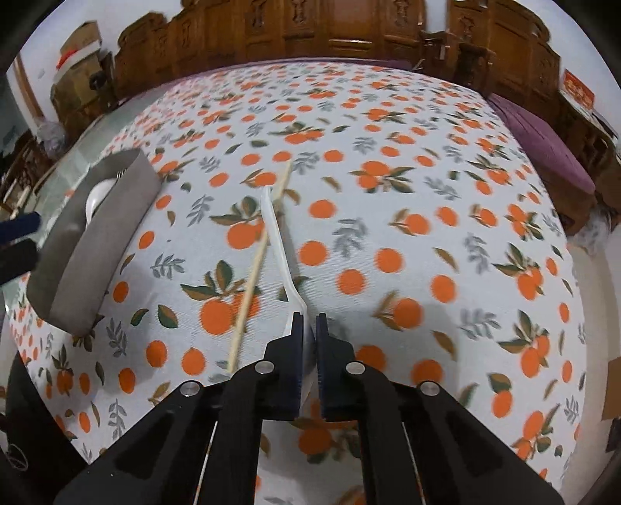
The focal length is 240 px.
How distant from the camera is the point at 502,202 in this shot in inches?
7.31

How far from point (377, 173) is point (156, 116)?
0.497 meters

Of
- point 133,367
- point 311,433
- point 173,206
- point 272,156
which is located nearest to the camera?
point 311,433

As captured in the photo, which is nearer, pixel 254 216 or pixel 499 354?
pixel 499 354

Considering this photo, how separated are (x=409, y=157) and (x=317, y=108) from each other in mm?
156

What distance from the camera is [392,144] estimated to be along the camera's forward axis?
23.3cm

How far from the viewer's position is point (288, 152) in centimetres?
23.5

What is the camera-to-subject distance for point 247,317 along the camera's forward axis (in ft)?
0.498

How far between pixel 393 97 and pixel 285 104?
176 millimetres

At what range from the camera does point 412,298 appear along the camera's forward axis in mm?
149

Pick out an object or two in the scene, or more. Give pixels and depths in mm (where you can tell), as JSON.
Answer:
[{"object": "tray", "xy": [89, 249]}, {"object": "purple cushioned bench", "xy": [543, 144]}, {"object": "white plastic spoon", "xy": [276, 237], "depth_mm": 171}, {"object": "loose wooden chopstick", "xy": [256, 268], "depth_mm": 169}]

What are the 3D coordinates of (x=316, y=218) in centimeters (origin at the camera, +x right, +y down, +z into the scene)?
(0.6, -3.4, 18.7)

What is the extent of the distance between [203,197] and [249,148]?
8.1 centimetres

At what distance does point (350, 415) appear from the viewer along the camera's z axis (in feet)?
0.215

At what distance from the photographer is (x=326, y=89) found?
32.9cm

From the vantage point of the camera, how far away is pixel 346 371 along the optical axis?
0.076 m

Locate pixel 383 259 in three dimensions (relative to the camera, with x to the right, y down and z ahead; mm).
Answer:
(53, -2, 165)

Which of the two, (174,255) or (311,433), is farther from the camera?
(174,255)
